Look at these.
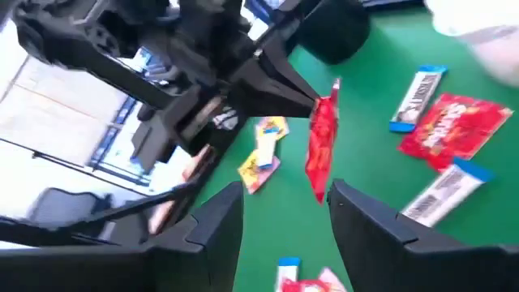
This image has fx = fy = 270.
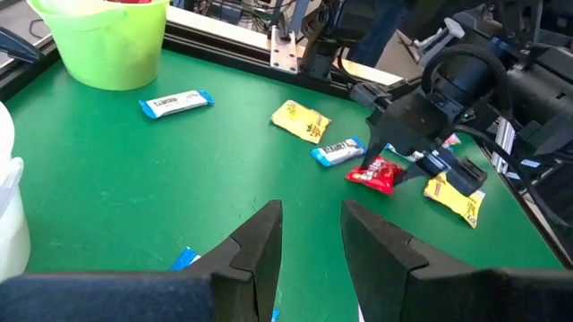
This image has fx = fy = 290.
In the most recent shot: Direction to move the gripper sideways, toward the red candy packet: right.
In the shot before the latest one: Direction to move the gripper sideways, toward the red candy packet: right.
